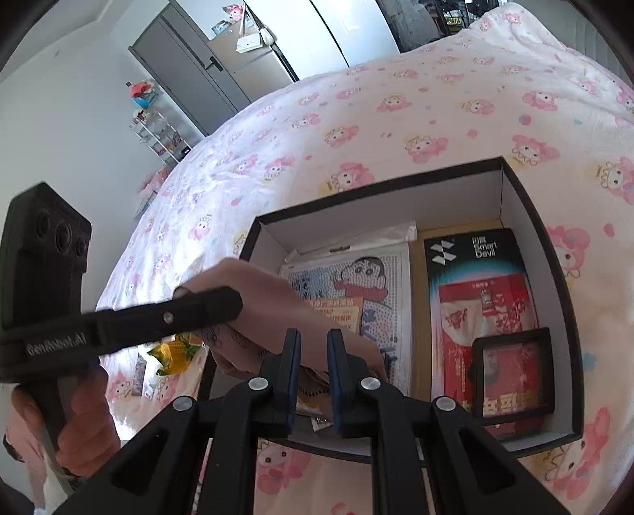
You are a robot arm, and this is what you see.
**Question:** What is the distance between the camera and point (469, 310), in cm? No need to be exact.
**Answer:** 18

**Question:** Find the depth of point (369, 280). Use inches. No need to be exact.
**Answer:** 10

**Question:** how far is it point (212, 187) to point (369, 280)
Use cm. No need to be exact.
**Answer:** 59

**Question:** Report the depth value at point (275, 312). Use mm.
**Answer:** 141

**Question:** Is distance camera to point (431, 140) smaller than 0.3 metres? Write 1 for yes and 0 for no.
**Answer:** 0

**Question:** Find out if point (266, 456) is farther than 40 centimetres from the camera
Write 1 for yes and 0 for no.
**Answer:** 0

